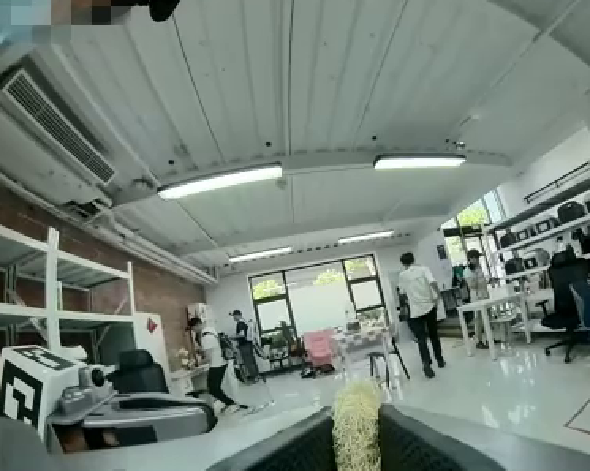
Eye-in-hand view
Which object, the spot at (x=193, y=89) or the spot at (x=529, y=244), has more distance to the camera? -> spot at (x=529, y=244)
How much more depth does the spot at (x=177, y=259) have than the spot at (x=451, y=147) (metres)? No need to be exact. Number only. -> 1.3
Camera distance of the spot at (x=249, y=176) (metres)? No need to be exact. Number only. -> 2.4
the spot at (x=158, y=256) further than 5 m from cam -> no
